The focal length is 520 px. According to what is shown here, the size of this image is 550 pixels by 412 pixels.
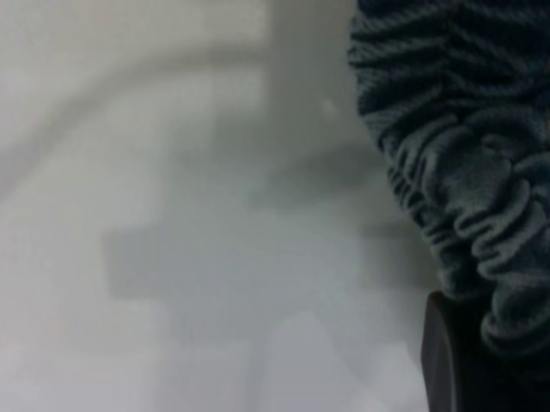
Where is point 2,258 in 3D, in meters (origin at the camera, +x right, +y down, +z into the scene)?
(-0.068, 0.011, 0.130)

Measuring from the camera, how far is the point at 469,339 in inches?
4.12

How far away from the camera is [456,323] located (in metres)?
0.111

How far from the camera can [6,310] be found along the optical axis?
0.133 metres

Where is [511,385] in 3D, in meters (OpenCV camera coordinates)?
(0.039, 0.030, 0.090)

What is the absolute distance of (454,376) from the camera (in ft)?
0.306

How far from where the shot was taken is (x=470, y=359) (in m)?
0.097

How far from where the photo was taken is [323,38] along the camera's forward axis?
0.392 ft

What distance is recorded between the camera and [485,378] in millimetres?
91

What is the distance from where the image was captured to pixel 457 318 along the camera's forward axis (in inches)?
4.42

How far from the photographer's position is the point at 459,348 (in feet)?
0.332
